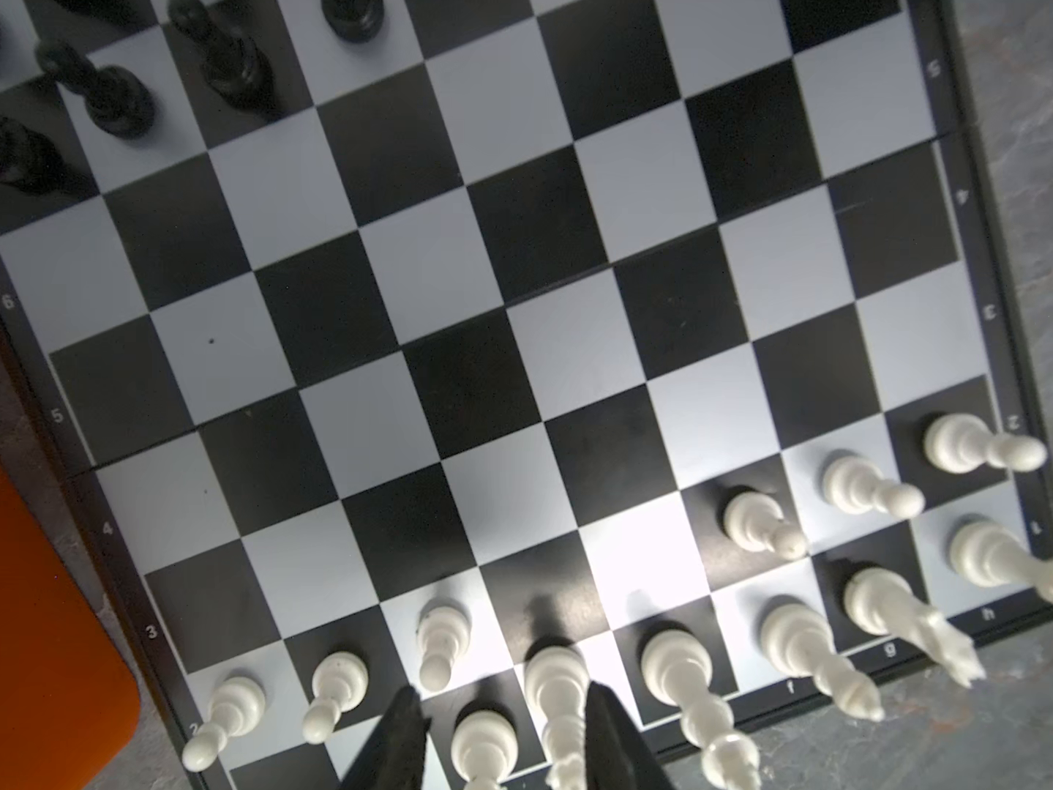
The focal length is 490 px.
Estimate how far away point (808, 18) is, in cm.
13.2
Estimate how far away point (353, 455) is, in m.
0.14
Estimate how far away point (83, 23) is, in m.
0.13
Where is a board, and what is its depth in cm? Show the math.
Position in the image: (425, 329)
Edges: (48, 441), (996, 229)
Apparent span = √((996 − 48)² + (441 − 229)²) = 971 px
Physical span ≈ 27.8 cm
Depth = focal length × physical span / apparent span = 490 × 27.8 / 971 = 14.0 cm
